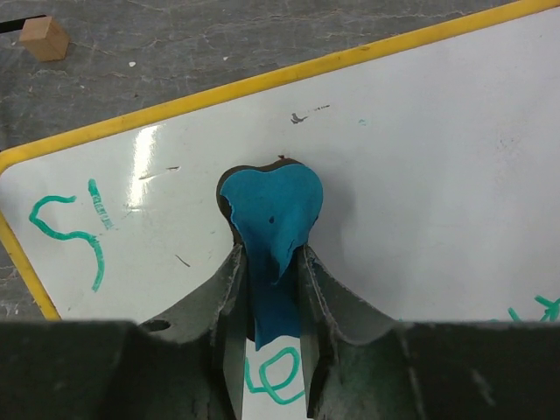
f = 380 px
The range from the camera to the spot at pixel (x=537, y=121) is 17.6 cm.
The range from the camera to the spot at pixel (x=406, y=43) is 16.4 cm.
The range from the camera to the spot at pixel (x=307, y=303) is 11.4 cm.
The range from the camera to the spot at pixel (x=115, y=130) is 15.0 cm.
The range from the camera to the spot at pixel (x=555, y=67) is 17.2 cm.
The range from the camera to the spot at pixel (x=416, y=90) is 16.8 cm.
